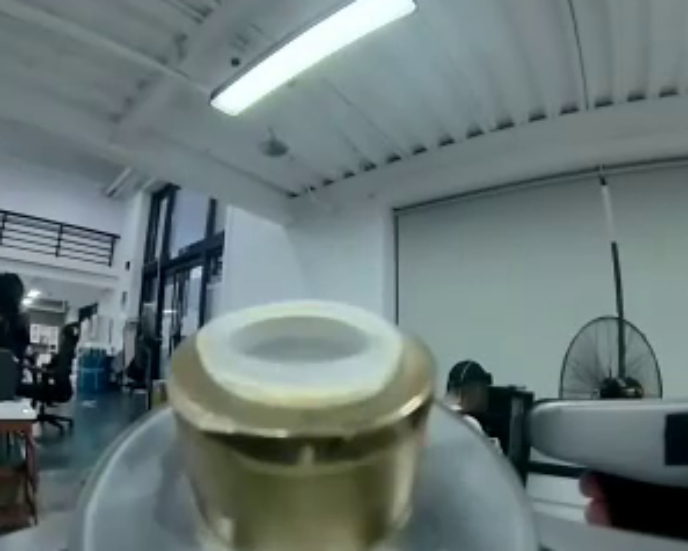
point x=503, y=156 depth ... 2.578 m
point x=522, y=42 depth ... 1.765 m
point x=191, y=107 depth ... 2.252 m
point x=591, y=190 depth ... 2.399 m
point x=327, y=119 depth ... 2.522 m
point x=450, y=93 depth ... 2.243 m
